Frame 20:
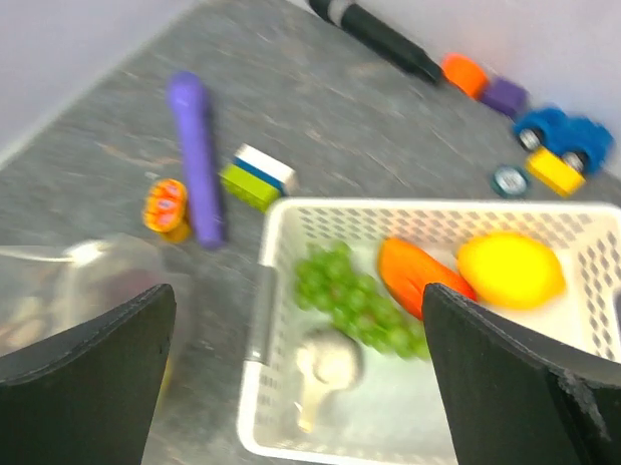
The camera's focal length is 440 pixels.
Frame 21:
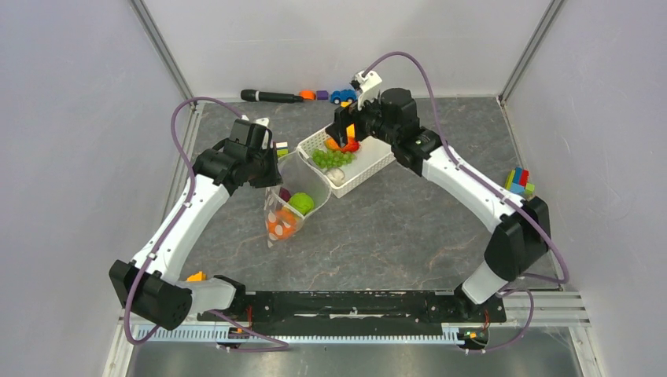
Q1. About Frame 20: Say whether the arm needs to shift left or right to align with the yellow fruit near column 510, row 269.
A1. Right

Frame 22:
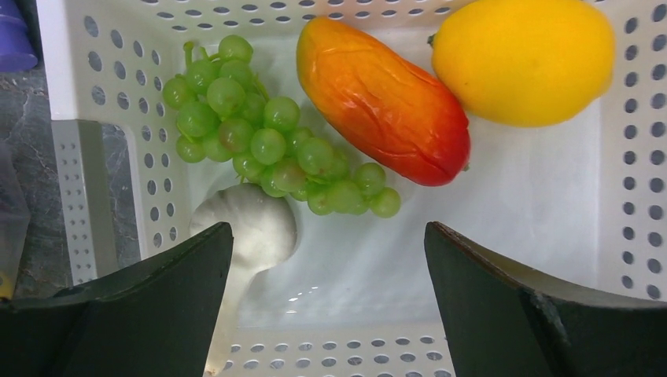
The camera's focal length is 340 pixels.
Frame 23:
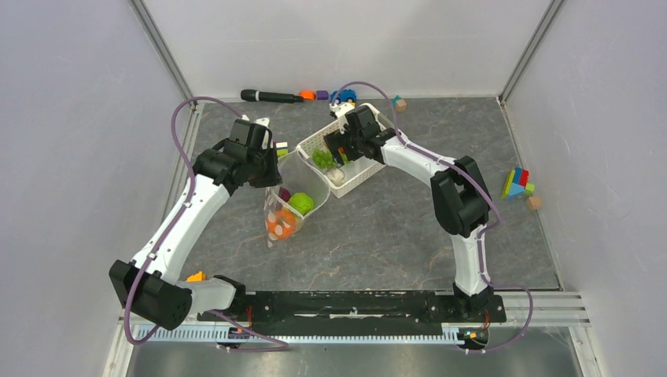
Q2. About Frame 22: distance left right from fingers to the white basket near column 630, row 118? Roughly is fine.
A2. 17 cm right

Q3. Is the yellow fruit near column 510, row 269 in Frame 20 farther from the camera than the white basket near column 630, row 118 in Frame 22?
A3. Yep

